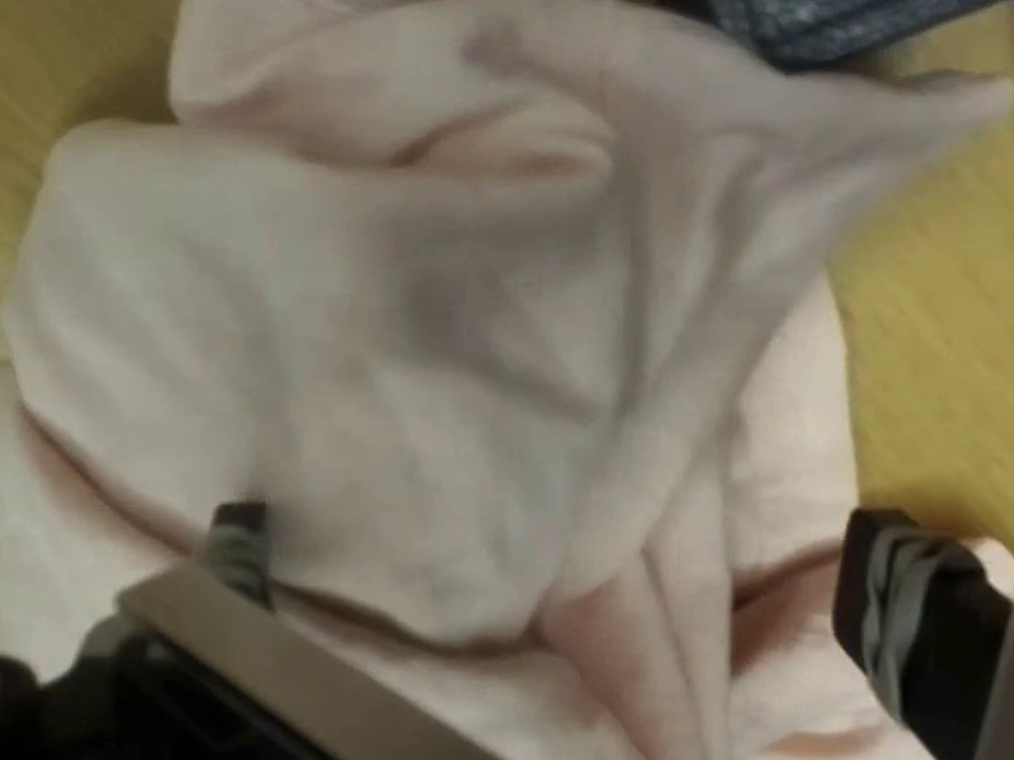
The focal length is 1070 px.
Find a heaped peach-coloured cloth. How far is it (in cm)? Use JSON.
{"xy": [418, 298], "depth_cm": 15.4}
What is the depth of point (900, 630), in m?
0.145
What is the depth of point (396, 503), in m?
0.163
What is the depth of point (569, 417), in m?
0.164
